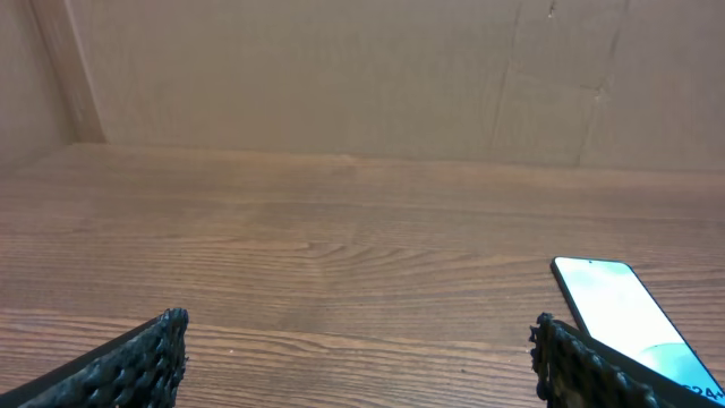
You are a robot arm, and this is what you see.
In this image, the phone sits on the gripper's right.
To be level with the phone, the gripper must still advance seventeen centimetres.
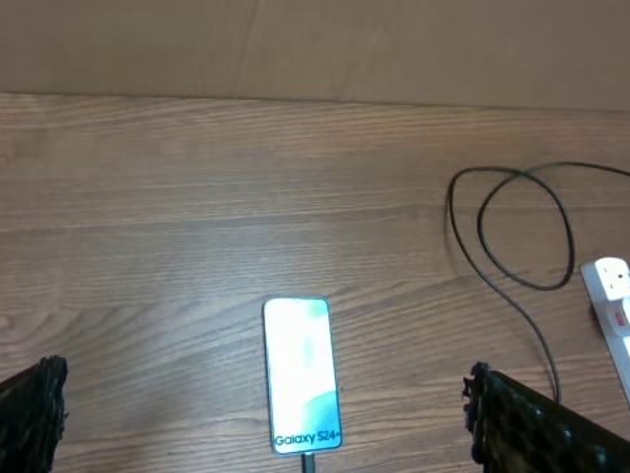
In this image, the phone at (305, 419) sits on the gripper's right.
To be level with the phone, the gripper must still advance twenty-four centimetres.
